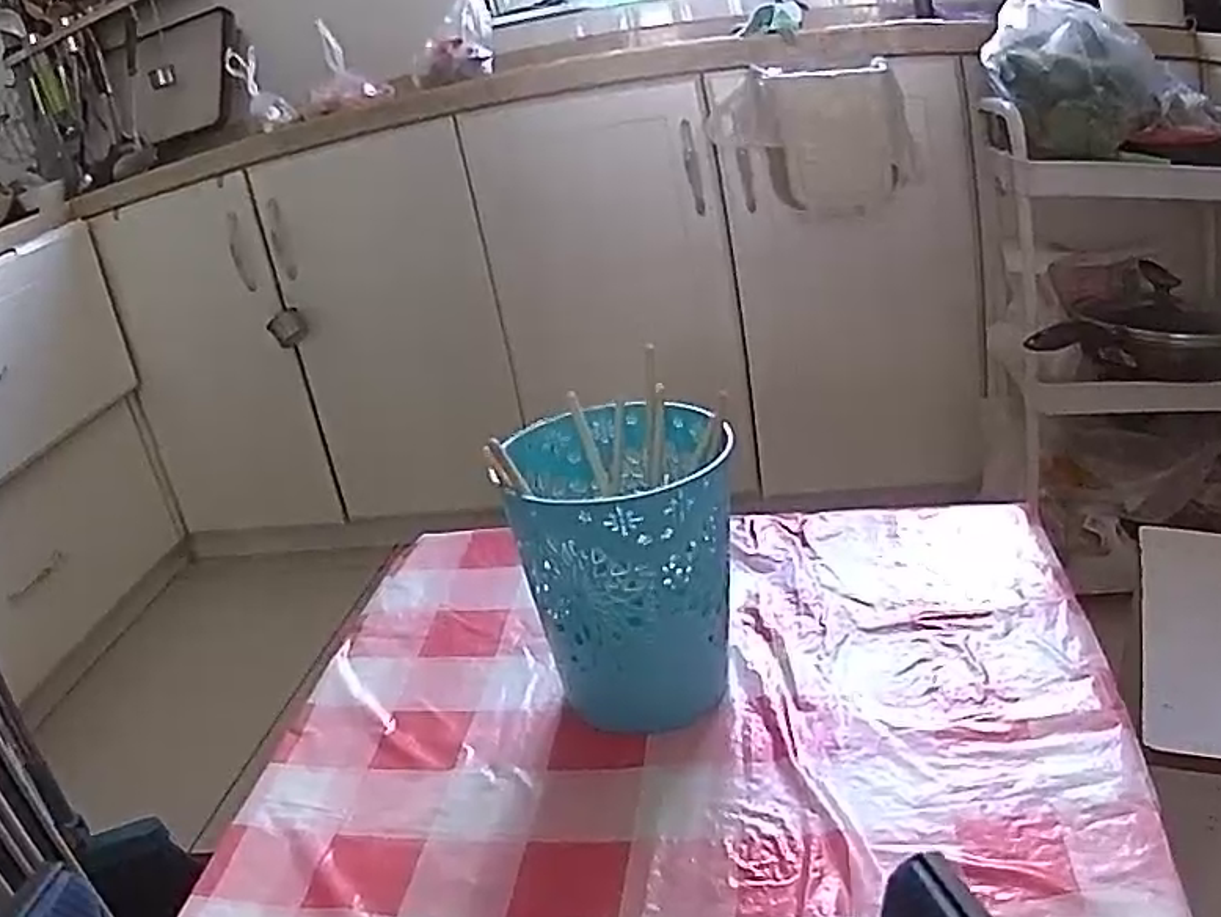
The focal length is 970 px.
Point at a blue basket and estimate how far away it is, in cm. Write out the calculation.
Pixel: (628, 575)
Edges: (524, 568), (728, 568)
Apparent size = 728 - 524 = 204 px
True size ≈ 10.9 cm
Distance from the camera = focal length * true size / apparent size = 970 * 10.9 / 204 = 51.8 cm
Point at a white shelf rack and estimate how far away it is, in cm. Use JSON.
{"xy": [1003, 156], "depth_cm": 95.6}
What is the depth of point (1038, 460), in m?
1.112
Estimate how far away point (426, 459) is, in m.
1.647
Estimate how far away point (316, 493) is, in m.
1.744
